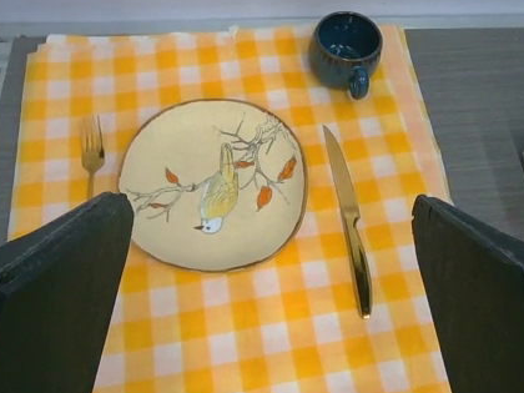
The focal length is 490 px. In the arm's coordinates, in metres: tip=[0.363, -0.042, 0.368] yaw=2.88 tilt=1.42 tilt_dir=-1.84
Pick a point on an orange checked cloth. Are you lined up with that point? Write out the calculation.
Orange checked cloth: pixel (262, 347)
Going straight down, the gripper lands at: (253, 361)
Error right in the picture ≈ 0.008 m
Error up in the picture ≈ 0.013 m
Picture right, in the arm's axes = (cos(yaw), sin(yaw)) = (cos(2.88), sin(2.88)) = (-0.966, 0.259)
Picture up, in the arm's axes = (-sin(yaw), cos(yaw)) = (-0.259, -0.966)
Move = error right · picture right + error up · picture up = 0.008 · (-0.966, 0.259) + 0.013 · (-0.259, -0.966) = (-0.011, -0.010) m
New position = tip + move = (0.363, -0.042) + (-0.011, -0.010) = (0.352, -0.052) m
Length of the move = √((-0.011)² + (-0.010)²) = 0.015 m
Lined up (within 0.02 m)? 0.015 < 0.02, so yes
